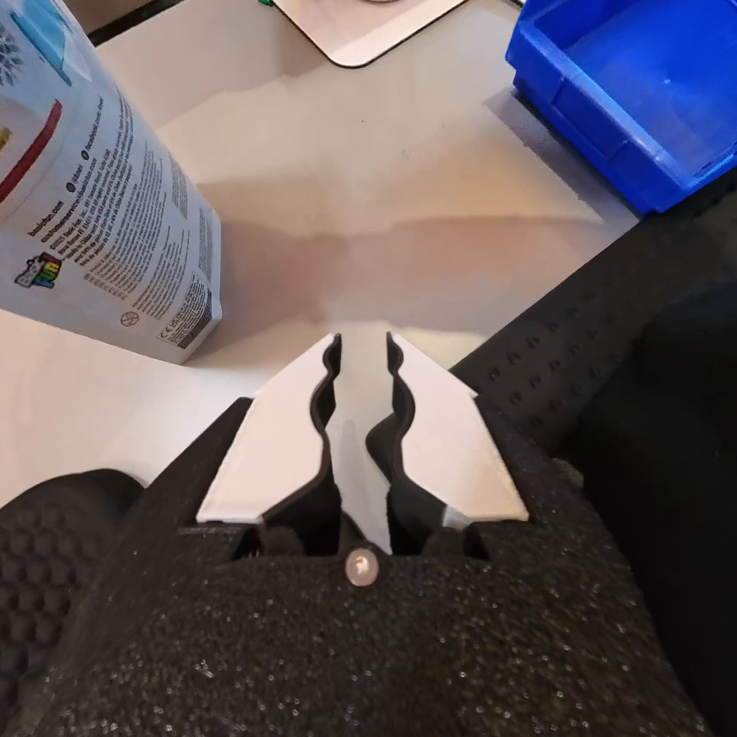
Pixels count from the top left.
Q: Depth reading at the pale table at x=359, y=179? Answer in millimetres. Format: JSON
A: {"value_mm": 300}
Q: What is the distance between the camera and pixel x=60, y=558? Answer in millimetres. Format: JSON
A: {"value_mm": 198}
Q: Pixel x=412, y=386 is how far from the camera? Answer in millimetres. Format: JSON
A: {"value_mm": 99}
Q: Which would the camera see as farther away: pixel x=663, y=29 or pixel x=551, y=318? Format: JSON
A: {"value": "pixel x=663, y=29"}
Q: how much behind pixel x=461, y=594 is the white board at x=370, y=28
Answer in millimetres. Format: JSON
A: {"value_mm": 283}
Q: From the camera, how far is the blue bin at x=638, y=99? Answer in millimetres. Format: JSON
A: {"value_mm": 312}
